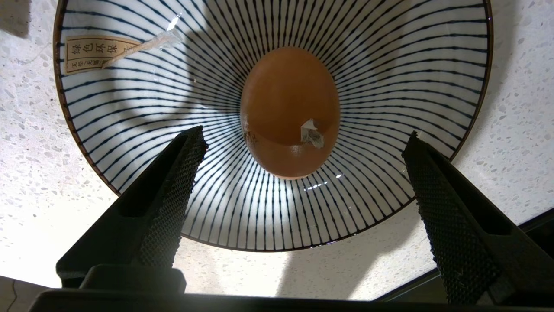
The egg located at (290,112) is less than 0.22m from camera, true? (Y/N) Y.
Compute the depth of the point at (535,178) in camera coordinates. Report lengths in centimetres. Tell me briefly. The range from the camera to the point at (535,178) is 21.9cm.
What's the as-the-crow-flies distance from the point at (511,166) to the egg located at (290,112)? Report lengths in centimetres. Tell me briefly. Taking depth into account, the point at (511,166) and the egg located at (290,112) are 20.0cm apart.
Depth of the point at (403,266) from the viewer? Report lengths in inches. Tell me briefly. From the lens, the point at (403,266) is about 11.1in away.
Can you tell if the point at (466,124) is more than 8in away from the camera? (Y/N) N.
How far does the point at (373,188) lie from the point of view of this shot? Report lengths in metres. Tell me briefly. The depth of the point at (373,188) is 0.172m.
